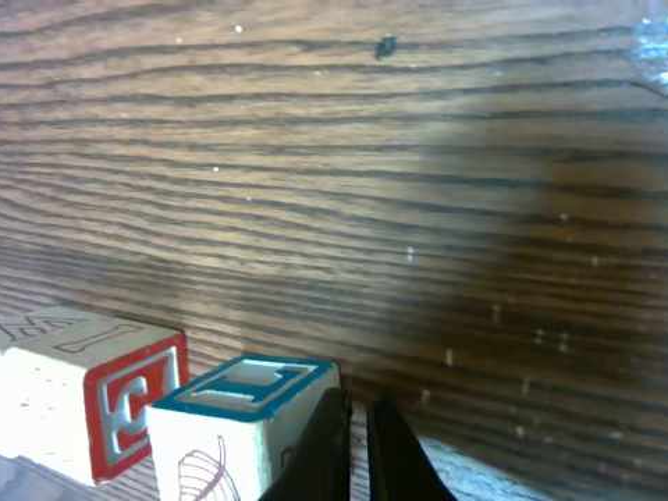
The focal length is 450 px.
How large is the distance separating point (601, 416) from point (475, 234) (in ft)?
0.133

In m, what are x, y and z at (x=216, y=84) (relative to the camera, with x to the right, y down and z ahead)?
(-0.028, -0.040, 0.111)

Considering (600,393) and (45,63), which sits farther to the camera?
(45,63)

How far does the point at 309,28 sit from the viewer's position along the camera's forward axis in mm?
96

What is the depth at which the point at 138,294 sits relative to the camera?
0.137 metres

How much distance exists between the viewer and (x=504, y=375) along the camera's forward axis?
8.7 centimetres

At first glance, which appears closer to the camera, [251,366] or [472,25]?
[472,25]

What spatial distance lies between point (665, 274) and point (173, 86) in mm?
116

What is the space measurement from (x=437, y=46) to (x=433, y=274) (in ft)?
0.145

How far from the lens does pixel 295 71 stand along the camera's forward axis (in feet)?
0.326

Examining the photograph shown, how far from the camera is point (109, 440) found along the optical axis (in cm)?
11.1

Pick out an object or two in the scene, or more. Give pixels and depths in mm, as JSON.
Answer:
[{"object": "red-lettered block", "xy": [70, 383], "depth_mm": 107}, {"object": "teal block", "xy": [242, 414], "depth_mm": 85}]

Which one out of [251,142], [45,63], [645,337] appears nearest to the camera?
[645,337]

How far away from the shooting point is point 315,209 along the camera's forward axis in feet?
0.336

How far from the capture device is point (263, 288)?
11.3cm

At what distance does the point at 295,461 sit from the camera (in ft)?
0.209

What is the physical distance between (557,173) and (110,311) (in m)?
0.131

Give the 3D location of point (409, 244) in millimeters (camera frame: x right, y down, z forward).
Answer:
(16, -1, 92)
